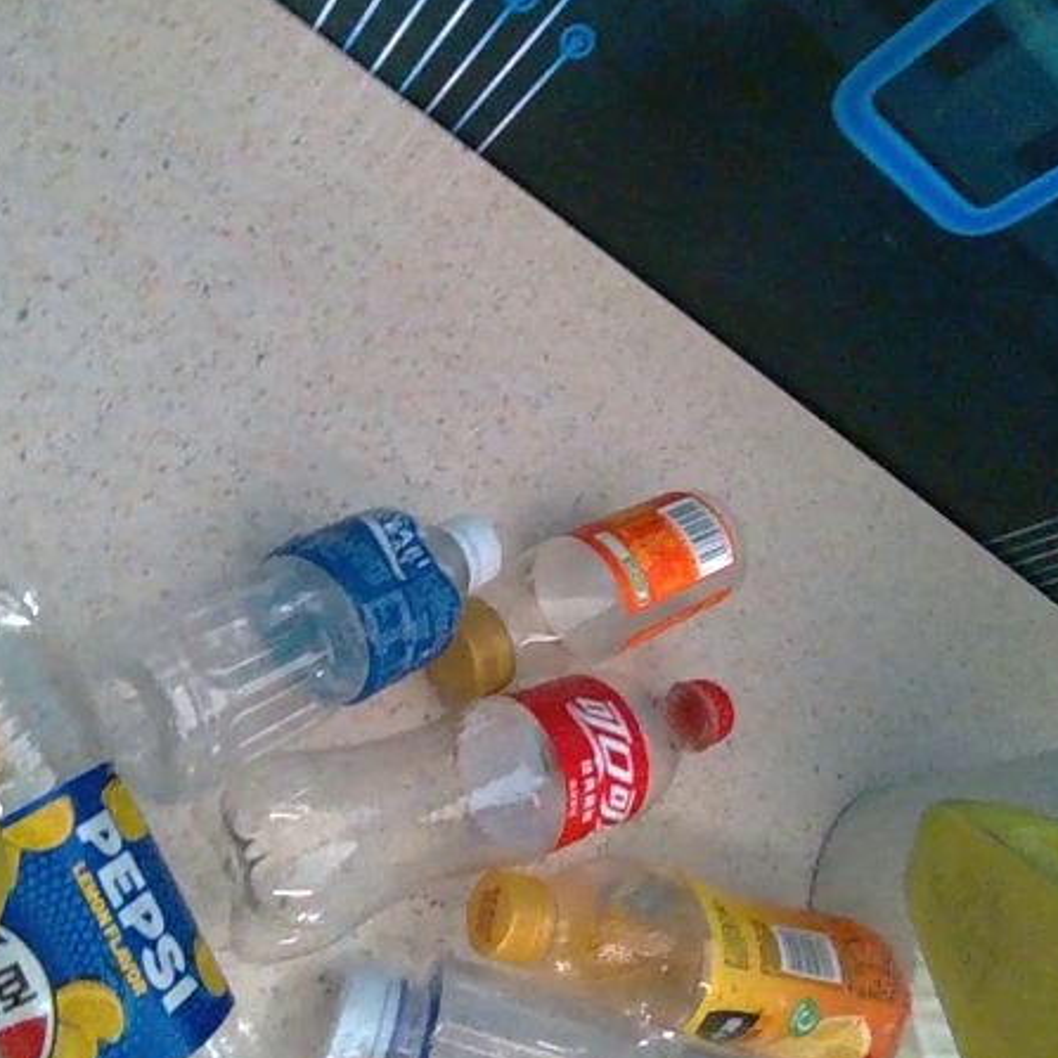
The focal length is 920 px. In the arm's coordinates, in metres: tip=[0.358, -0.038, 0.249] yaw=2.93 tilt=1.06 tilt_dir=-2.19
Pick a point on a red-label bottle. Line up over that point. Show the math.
Red-label bottle: at (465, 803)
Where the gripper would land: (36, 905)
Gap right in the picture: about 0.135 m
Gap up in the picture: about 0.038 m
Picture right, in the arm's axes = (cos(yaw), sin(yaw)) = (cos(2.93), sin(2.93)) = (-0.978, 0.210)
Picture up, in the arm's axes = (-sin(yaw), cos(yaw)) = (-0.210, -0.978)
Move = gap right * picture right + gap up * picture up = 0.135 * (-0.978, 0.210) + 0.038 * (-0.210, -0.978) = (-0.140, -0.009) m
Goal = tip + move = (0.358, -0.038) + (-0.140, -0.009) = (0.218, -0.047) m
Length of the move = sqrt((-0.140)^2 + (-0.009)^2) = 0.140 m
Lined up before the move (within 0.02 m)? 0.140 >= 0.02, so no
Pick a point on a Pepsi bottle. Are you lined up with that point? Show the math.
Pepsi bottle: at (98, 945)
Where the gripper would land: (36, 905)
Gap right in the picture: about 0.016 m
Gap up in the picture: about -0.009 m
Picture right, in the arm's axes = (cos(yaw), sin(yaw)) = (cos(2.93), sin(2.93)) = (-0.978, 0.210)
Picture up, in the arm's axes = (-sin(yaw), cos(yaw)) = (-0.210, -0.978)
Move = gap right * picture right + gap up * picture up = 0.016 * (-0.978, 0.210) + (-0.009) * (-0.210, -0.978) = (-0.014, 0.012) m
Goal = tip + move = (0.358, -0.038) + (-0.014, 0.012) = (0.344, -0.026) m
Length of the move = sqrt((-0.014)^2 + 0.012^2) = 0.018 m
Lined up (within 0.02 m)? 0.018 < 0.02, so yes
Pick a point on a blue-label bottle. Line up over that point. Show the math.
Blue-label bottle: at (299, 649)
Where the gripper would land: (36, 905)
Gap right in the picture: about 0.066 m
Gap up in the picture: about 0.078 m
Picture right, in the arm's axes = (cos(yaw), sin(yaw)) = (cos(2.93), sin(2.93)) = (-0.978, 0.210)
Picture up, in the arm's axes = (-sin(yaw), cos(yaw)) = (-0.210, -0.978)
Move = gap right * picture right + gap up * picture up = 0.066 * (-0.978, 0.210) + 0.078 * (-0.210, -0.978) = (-0.081, -0.062) m
Goal = tip + move = (0.358, -0.038) + (-0.081, -0.062) = (0.277, -0.100) m
Length of the move = sqrt((-0.081)^2 + (-0.062)^2) = 0.102 m
Lined up before the move (within 0.02 m)? 0.102 >= 0.02, so no
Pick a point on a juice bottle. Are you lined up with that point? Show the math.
Juice bottle: at (713, 962)
Where the gripper would land: (36, 905)
Gap right in the picture: about 0.237 m
Gap up in the picture: about -0.010 m
Picture right, in the arm's axes = (cos(yaw), sin(yaw)) = (cos(2.93), sin(2.93)) = (-0.978, 0.210)
Picture up, in the arm's axes = (-sin(yaw), cos(yaw)) = (-0.210, -0.978)
Move = gap right * picture right + gap up * picture up = 0.237 * (-0.978, 0.210) + (-0.010) * (-0.210, -0.978) = (-0.230, 0.060) m
Goal = tip + move = (0.358, -0.038) + (-0.230, 0.060) = (0.128, 0.022) m
Length of the move = sqrt((-0.230)^2 + 0.060^2) = 0.238 m
Lined up (within 0.02 m)? 0.238 >= 0.02, so no
